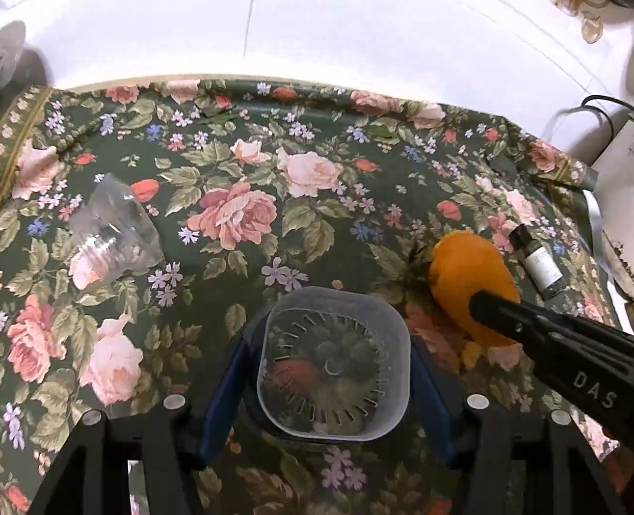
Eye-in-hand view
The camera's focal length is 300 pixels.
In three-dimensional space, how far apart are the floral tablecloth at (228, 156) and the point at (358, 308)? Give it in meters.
~0.181 m
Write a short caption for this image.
A gripper grasps a clear container above a flowery tablecloth.
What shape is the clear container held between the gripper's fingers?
It is a square with rounded corners.
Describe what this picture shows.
A gripper holds a clear plastic container over a dark green floral tablecloth, with an orange object, a small dark bottle and a clear plastic item lying around it.
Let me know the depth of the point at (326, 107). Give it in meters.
~0.280 m
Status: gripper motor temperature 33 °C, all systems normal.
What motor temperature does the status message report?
The gripper motor temperature is 33 °C.
